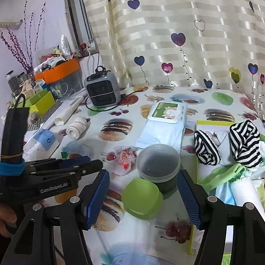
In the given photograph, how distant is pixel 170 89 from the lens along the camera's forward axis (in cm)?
53.4

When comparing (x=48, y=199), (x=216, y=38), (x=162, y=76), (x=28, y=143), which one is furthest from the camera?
(x=162, y=76)

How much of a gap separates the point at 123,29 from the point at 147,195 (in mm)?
607

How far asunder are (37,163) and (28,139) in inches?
17.94

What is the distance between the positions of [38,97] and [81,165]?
61.9 cm

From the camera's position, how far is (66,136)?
0.419 meters

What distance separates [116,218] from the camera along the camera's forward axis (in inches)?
7.86

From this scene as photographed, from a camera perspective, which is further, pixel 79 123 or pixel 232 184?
pixel 79 123

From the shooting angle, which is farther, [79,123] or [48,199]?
[79,123]

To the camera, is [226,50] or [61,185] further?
[226,50]

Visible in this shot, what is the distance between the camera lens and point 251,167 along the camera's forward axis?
147 millimetres

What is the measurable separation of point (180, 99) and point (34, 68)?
2.703 ft

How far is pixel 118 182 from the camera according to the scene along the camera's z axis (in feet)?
0.837

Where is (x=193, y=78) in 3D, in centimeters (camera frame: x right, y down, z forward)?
(27.1, -24.9, 54.1)

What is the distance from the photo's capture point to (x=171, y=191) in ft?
0.718

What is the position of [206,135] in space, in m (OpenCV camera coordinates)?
(0.125, 0.004, 0.210)

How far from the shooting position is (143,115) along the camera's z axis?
1.372ft

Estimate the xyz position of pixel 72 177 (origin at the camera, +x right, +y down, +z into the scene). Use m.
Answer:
(-0.069, 0.050, 0.138)

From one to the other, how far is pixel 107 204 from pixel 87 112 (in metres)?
0.388

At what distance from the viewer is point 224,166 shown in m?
0.213

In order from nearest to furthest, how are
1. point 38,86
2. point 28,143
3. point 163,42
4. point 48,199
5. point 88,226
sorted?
point 88,226 < point 48,199 < point 28,143 < point 163,42 < point 38,86

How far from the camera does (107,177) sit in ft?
0.372

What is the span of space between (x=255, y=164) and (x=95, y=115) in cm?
47.9
